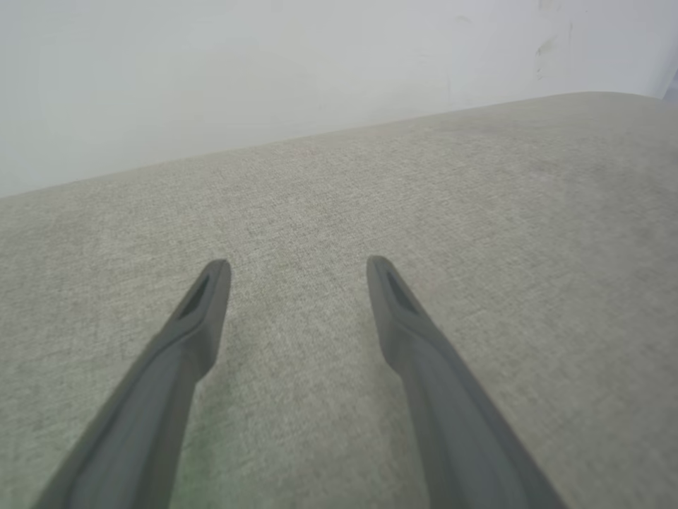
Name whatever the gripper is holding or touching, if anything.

Nothing, the gripper is empty.

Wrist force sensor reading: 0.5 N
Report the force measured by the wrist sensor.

0.5 N

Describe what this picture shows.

Two dark grey gripper fingers are held open over a bare, greyish-beige surface, with a plain whitish area behind it.

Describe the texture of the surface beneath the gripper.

It has a fine, speckled texture that looks like woven fabric.

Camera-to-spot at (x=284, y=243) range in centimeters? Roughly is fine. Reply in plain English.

Measured from the camera, the spot at (x=284, y=243) is 17 centimetres away.

